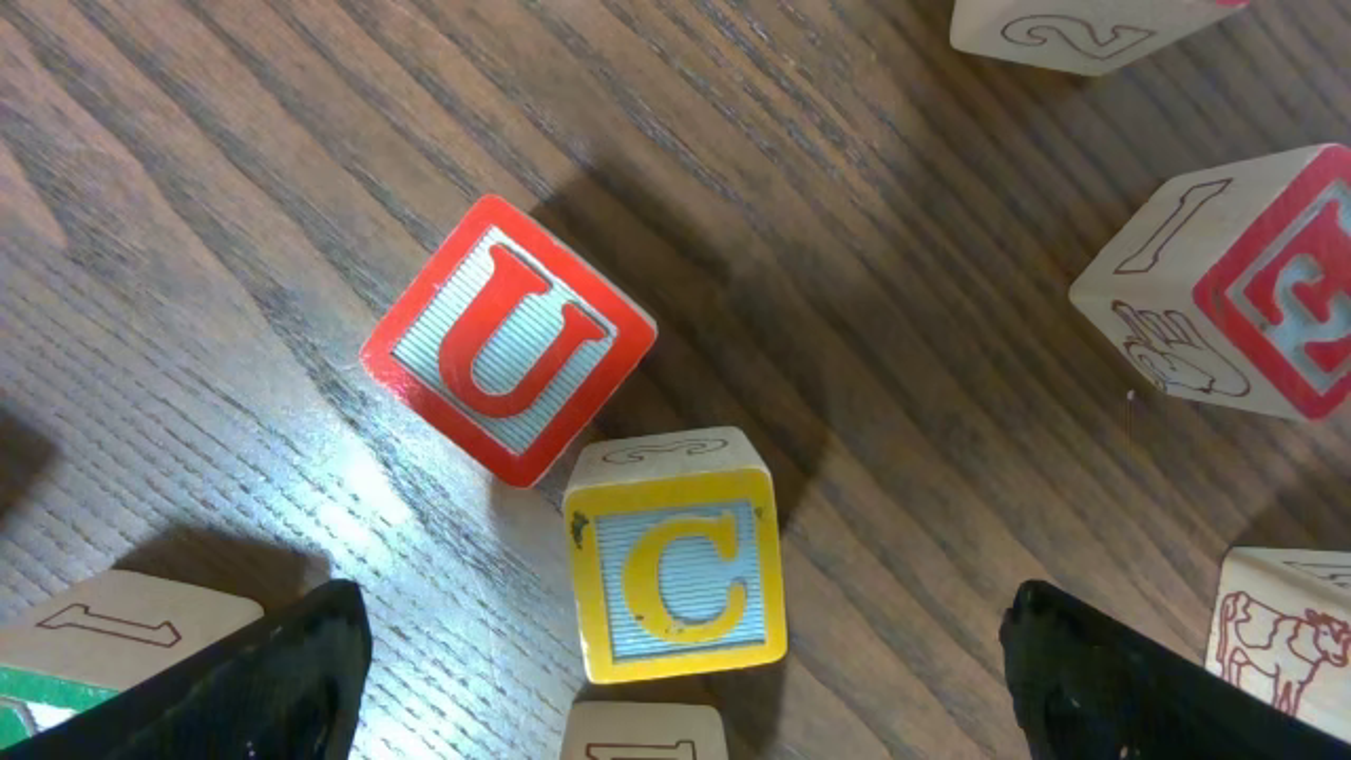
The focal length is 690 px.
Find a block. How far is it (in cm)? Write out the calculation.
Position in the image: (509, 340)
Edge pixels: (437, 430), (577, 257)
Apparent span = sqrt((577 - 437)^2 + (430 - 257)^2) = 223 px
Real span: about 3.0 cm
Depth = focal length * real span / apparent span = 690 * 3.0 / 223 = 9.3 cm
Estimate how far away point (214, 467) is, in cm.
12.3
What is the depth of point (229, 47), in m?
0.12
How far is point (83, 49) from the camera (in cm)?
11.3
